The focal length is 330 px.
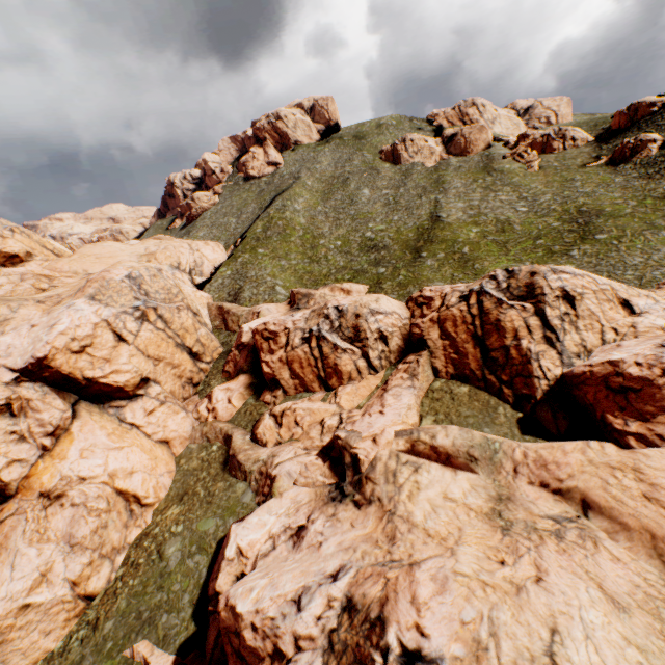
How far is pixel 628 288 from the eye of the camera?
2847 cm

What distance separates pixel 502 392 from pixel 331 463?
47.5 feet

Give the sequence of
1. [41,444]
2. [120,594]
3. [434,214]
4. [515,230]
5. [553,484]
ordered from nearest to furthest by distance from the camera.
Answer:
[553,484], [120,594], [41,444], [515,230], [434,214]

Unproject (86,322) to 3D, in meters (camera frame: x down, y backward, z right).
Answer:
(-0.95, -32.12, -23.74)

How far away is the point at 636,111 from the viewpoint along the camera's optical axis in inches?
2293

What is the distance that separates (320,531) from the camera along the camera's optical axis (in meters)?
19.8

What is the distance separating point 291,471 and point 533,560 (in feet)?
53.1

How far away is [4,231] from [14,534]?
4513 cm

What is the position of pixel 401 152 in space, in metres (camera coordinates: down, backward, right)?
(-42.83, -79.00, 16.42)

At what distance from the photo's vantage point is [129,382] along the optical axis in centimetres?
3291

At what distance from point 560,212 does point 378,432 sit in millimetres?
44565

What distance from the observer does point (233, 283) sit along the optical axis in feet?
185

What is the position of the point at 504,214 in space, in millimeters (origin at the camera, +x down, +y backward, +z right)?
(-18455, -52031, 26910)

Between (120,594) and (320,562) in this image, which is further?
(120,594)

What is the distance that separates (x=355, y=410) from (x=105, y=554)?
21.8 m

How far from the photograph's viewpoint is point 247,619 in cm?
1484

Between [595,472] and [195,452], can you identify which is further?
[195,452]

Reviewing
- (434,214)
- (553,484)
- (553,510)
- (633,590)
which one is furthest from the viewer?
(434,214)

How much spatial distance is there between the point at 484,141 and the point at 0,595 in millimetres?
94366

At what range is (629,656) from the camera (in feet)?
36.1

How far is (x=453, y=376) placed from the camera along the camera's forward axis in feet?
96.9

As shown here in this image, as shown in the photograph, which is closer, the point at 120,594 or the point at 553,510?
the point at 553,510

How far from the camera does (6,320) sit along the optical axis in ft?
112
